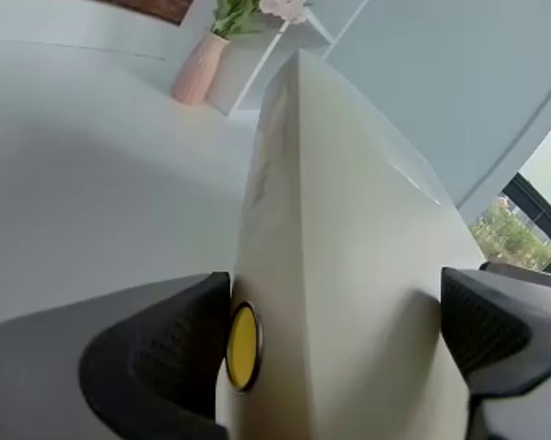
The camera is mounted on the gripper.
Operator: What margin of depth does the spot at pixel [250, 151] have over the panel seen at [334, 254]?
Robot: Approx. 34.3 centimeters.
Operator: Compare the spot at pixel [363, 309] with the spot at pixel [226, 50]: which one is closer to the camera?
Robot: The spot at pixel [363, 309].
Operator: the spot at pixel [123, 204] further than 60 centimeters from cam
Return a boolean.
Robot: False
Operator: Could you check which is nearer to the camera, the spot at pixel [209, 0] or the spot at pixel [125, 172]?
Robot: The spot at pixel [125, 172].
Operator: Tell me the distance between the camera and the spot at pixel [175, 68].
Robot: Approx. 46.5 centimeters.
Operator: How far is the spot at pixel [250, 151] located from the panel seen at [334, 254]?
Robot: Approx. 37.6 centimeters.
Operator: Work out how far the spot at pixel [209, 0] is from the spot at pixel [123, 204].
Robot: Approx. 43.0 centimeters.
